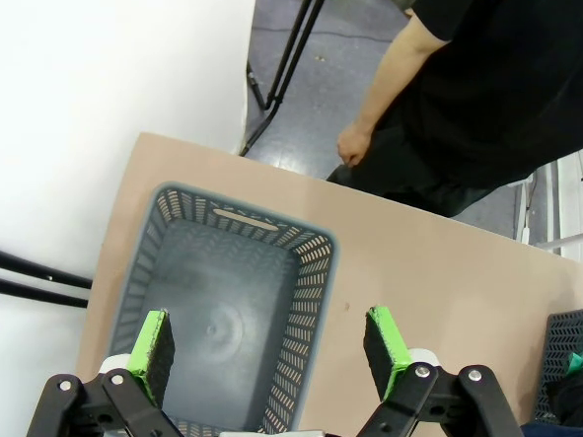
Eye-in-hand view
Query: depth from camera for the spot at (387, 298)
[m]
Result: Its depth is about 0.56 metres.
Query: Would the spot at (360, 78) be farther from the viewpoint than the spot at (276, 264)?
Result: yes
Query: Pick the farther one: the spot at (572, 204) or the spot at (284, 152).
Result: The more distant is the spot at (572, 204).
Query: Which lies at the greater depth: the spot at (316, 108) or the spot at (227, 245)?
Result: Farther: the spot at (316, 108)
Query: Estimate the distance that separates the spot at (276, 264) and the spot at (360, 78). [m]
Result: Straight line: 1.55 metres.
